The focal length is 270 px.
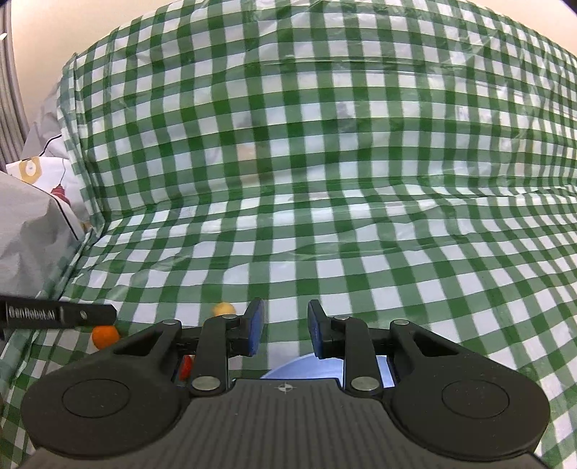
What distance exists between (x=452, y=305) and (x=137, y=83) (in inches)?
24.86

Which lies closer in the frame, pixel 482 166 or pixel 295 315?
pixel 295 315

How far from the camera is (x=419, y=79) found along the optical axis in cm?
38.8

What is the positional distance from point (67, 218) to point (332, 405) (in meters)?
0.565

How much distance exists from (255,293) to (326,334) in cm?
24.3

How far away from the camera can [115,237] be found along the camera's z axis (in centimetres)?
45.9

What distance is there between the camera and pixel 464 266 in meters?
0.315

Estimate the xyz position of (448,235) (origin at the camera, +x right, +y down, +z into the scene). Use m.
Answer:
(0.252, -0.009, 0.367)

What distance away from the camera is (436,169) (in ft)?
1.543

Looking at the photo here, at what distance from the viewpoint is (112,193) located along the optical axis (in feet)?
1.585

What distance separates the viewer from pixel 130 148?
447 millimetres

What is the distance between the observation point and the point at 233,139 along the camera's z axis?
0.456 meters

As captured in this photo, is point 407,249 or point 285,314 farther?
point 407,249

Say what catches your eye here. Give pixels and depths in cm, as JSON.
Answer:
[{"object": "green checked cloth", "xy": [324, 216], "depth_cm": 42.8}, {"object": "bowl", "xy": [299, 366], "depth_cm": 23.2}]

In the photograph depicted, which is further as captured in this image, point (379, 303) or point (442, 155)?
point (442, 155)

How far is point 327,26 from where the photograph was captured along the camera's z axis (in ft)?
1.174

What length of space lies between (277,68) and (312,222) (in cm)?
27.2

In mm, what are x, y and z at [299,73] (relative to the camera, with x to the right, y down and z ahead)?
(22, -289, 400)
